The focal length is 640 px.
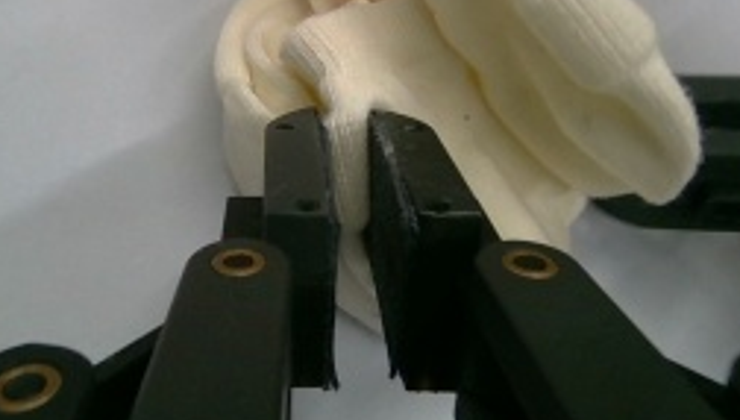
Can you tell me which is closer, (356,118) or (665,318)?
(356,118)

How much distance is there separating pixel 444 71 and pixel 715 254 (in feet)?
0.397

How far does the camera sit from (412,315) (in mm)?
77

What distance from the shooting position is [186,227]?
114 millimetres

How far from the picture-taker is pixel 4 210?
99mm

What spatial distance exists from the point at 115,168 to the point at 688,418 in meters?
0.095

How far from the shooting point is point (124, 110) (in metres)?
0.117

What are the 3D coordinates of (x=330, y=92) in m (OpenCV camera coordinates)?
(-0.007, -0.019, 0.101)

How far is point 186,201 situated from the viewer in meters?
0.116

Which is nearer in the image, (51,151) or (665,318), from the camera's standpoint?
(51,151)

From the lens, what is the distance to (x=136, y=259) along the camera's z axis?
0.353 feet

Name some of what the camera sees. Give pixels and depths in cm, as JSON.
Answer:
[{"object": "cream sock", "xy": [456, 39], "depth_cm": 10.9}]

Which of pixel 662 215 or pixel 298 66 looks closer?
pixel 298 66

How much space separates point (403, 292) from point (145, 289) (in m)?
0.052

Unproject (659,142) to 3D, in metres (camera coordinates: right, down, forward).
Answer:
(0.043, -0.011, 0.103)

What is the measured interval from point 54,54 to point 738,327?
181 millimetres

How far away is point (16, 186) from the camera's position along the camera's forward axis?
0.332 feet

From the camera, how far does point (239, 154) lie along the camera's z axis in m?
0.110
